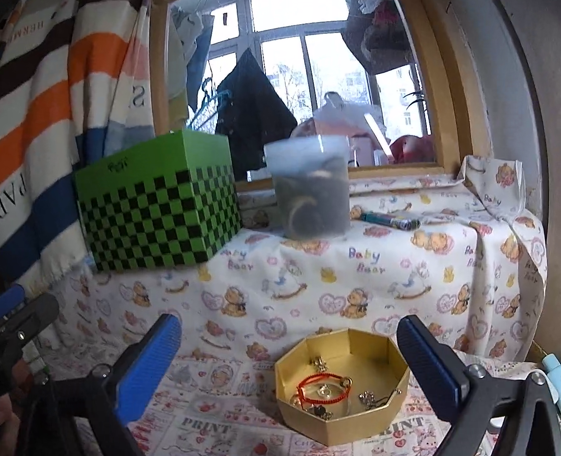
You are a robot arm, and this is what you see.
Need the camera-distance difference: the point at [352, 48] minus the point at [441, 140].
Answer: ~0.900 m
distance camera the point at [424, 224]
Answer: ~0.244 m
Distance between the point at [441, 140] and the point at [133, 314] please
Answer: ~0.540 m
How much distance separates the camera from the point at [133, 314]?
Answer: ~0.299 m
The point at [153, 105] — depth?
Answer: ~0.397 m
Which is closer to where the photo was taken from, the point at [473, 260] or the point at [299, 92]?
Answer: the point at [473, 260]
